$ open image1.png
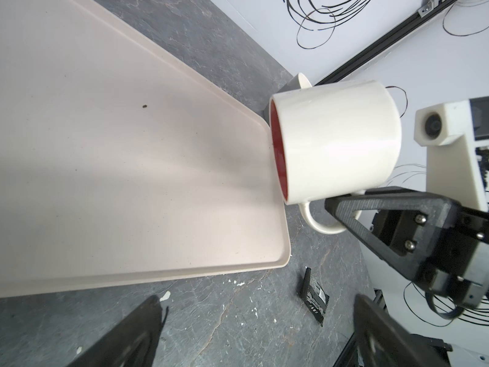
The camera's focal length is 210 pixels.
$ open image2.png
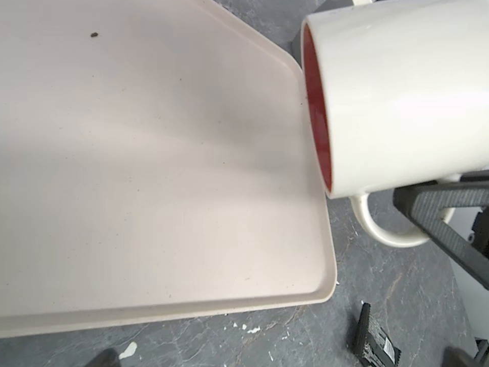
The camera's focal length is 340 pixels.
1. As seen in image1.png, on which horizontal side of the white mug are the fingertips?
Left.
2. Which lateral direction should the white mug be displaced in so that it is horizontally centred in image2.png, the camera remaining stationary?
Left.
